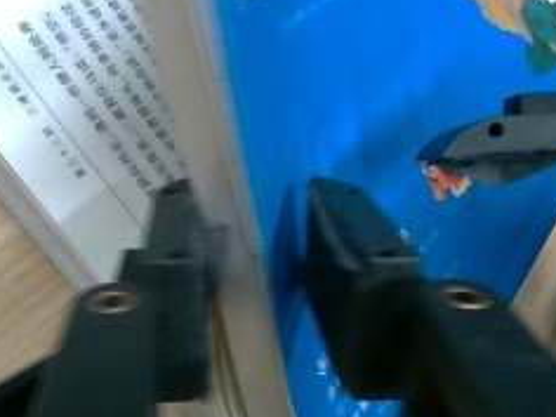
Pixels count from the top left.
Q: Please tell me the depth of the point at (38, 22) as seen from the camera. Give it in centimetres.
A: Roughly 13.4 centimeters.
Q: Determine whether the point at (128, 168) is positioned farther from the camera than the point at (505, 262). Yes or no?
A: no
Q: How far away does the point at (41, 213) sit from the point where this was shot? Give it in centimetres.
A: I'd estimate 12.0 centimeters.
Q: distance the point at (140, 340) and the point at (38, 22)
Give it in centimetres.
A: It's about 10.9 centimeters.
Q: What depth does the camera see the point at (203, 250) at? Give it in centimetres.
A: 8.9 centimeters or so.
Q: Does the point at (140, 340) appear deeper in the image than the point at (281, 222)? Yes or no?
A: no
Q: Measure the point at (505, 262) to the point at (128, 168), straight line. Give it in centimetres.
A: Roughly 15.2 centimeters.
